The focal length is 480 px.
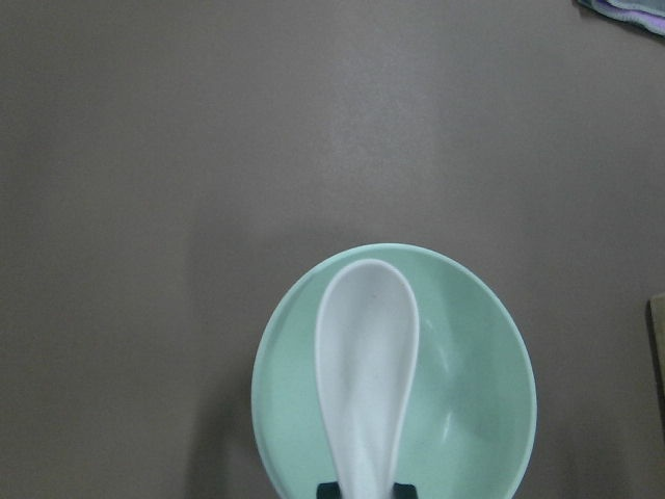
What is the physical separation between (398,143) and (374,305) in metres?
0.175

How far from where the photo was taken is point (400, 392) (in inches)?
6.37

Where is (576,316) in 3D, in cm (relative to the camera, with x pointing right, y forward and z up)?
(16.0, 31.8, -4.2)

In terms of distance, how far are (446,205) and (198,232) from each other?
0.158m

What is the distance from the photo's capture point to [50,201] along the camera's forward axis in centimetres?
25.5

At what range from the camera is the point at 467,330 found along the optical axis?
0.252m

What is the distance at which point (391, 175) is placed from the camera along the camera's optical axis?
0.313 m

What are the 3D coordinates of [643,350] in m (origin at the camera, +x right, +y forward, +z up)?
(0.209, 0.323, -0.066)

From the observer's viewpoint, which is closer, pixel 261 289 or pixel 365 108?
pixel 261 289

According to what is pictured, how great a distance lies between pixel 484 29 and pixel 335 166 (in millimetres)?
180

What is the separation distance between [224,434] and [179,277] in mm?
85

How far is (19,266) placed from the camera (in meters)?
0.242

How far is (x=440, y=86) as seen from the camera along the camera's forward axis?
0.345 m

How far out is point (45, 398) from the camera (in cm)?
22.7

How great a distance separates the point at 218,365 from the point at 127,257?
7.5cm

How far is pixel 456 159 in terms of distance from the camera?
330mm

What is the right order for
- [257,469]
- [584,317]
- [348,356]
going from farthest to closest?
[584,317]
[257,469]
[348,356]

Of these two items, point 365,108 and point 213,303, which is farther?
point 365,108

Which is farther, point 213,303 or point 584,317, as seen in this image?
point 584,317

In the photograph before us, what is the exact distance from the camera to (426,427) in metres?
0.264

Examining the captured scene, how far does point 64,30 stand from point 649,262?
41.6 cm

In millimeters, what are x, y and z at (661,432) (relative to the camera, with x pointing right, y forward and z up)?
(210, 307, -116)

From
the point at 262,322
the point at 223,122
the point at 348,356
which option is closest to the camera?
the point at 348,356
